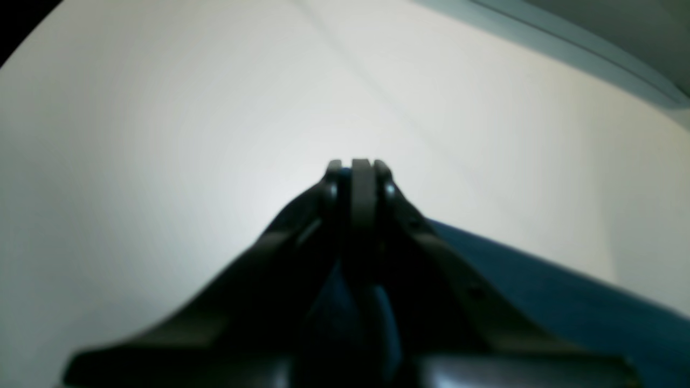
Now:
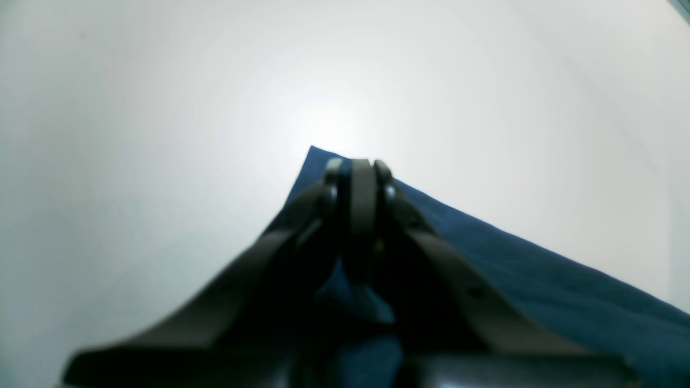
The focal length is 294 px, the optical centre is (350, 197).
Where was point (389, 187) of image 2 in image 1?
on the gripper
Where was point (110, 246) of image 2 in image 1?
out of view
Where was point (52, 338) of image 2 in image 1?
out of view
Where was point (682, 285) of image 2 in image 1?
out of view
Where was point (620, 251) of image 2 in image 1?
out of view
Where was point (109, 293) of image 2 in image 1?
out of view
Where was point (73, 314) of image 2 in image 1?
out of view
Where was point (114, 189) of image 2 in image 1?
out of view
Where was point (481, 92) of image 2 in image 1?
hidden
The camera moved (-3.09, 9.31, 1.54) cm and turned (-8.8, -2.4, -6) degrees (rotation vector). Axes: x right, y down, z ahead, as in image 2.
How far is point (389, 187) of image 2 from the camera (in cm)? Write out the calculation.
Match in image 1: it moves with the camera, so can't triangulate
Depth by eye ~ 10.3 cm
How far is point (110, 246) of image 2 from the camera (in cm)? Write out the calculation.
Match in image 1: out of view, so can't triangulate
Depth by eye ~ 13.9 cm
